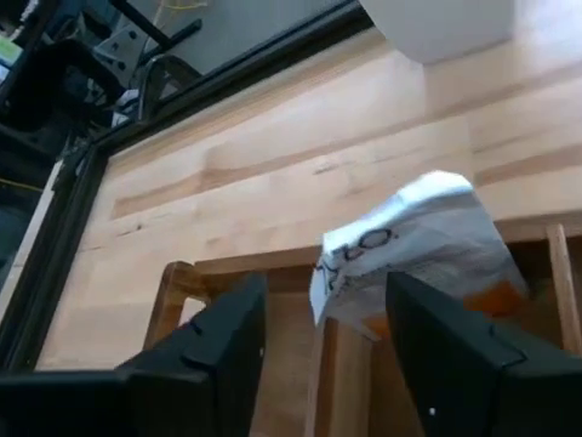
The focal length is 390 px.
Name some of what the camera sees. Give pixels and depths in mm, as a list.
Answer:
- tray (182,291): 191 mm
- white sachet (416,262): 107 mm

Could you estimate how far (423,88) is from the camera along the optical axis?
220 mm

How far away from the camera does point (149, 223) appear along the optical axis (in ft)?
1.140

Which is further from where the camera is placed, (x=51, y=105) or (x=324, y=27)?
(x=51, y=105)

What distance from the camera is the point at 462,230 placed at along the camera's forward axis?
10.2 cm

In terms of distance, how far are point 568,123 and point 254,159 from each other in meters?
0.192

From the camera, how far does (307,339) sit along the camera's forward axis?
195mm

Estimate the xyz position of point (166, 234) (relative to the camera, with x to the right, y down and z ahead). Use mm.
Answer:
(-102, 13, 324)

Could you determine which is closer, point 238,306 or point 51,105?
point 238,306

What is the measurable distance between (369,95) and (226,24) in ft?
7.654

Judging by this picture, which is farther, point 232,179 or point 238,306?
point 232,179

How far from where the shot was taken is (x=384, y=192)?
0.685ft

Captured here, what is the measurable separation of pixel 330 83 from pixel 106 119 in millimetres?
2504

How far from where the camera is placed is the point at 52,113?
226.7cm

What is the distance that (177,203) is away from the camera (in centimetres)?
33.2

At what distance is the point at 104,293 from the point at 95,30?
3.277 meters

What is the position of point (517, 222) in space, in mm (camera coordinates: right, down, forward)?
(68, 1, 118)

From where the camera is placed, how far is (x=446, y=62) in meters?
0.217
